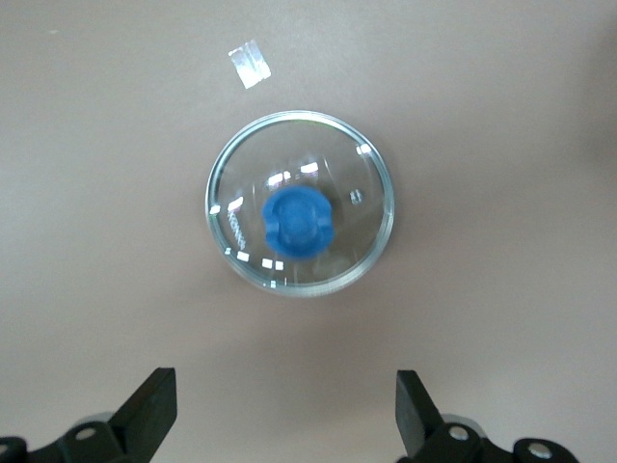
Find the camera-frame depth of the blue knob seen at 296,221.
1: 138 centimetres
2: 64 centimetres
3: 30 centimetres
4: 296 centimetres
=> 3: 30 centimetres
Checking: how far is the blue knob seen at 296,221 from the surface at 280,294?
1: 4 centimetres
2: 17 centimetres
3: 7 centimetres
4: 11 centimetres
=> 4: 11 centimetres
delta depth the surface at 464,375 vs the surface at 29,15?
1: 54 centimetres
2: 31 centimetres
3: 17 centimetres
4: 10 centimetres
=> 4: 10 centimetres
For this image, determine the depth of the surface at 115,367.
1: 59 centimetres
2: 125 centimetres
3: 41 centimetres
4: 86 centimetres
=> 3: 41 centimetres
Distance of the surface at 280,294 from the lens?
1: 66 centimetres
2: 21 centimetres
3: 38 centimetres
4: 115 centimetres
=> 3: 38 centimetres
